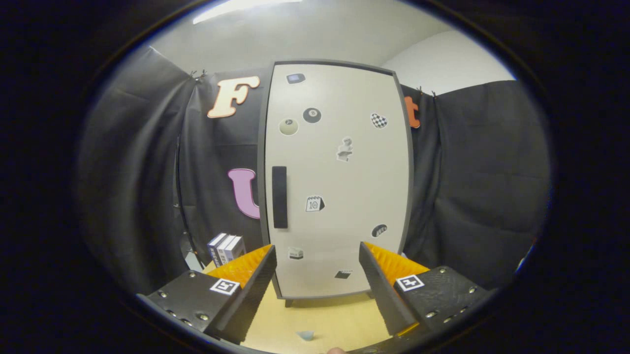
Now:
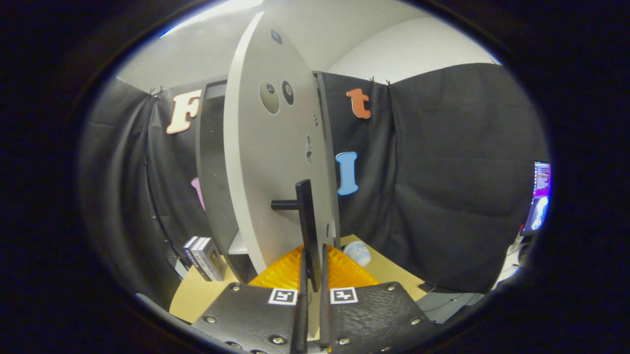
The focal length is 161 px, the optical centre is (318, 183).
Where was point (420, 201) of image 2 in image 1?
[456, 216]
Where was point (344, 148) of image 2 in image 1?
hidden
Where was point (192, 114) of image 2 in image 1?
[238, 100]
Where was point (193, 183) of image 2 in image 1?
[230, 174]
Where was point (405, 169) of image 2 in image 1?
[446, 182]
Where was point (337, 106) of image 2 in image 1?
hidden
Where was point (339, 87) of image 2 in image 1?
hidden
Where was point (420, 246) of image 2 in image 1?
[449, 261]
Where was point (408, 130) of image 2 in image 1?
[452, 143]
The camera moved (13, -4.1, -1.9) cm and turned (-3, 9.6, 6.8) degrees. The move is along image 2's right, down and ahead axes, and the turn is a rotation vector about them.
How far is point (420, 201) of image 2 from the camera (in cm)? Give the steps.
Match in image 1: (456, 216)
Lens distortion: too large to triangulate
Depth ≈ 100.6 cm
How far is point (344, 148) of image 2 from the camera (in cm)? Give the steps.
Match in image 1: hidden, so can't triangulate
Depth ≈ 101.3 cm
